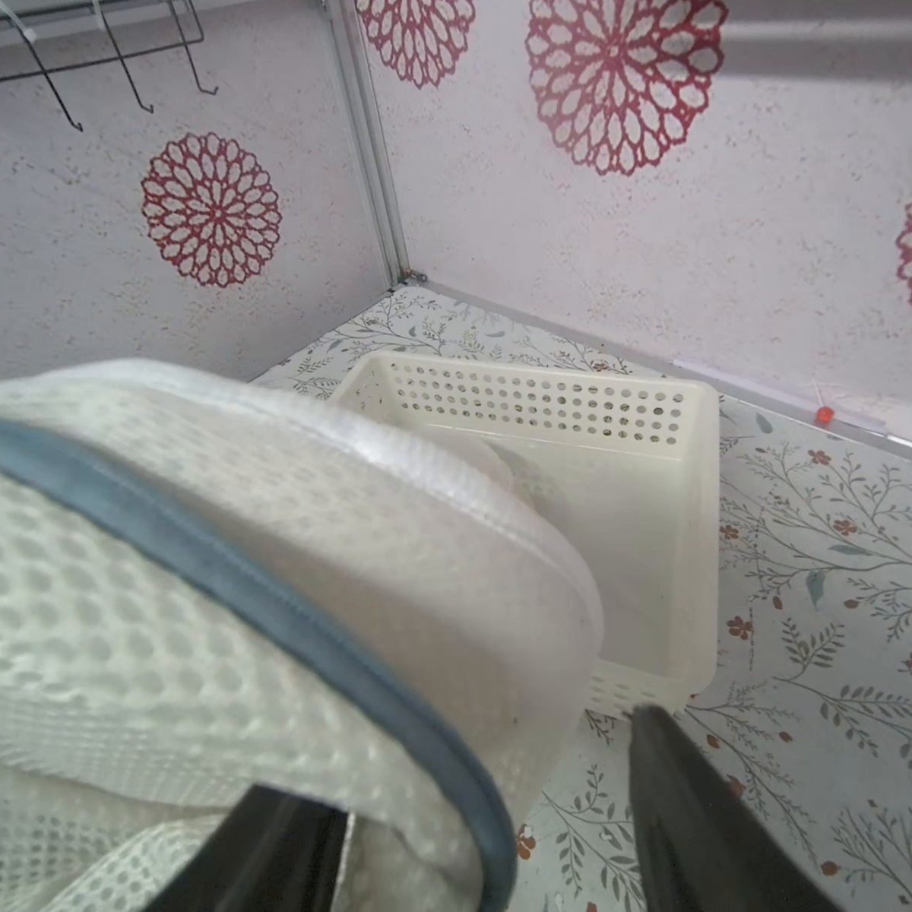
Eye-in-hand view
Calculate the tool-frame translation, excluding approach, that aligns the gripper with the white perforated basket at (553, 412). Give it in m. 0.061 right, 0.107 down
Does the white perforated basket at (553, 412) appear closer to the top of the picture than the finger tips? yes
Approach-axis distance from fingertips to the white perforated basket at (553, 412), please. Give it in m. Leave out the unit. 0.399
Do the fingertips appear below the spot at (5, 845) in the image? no
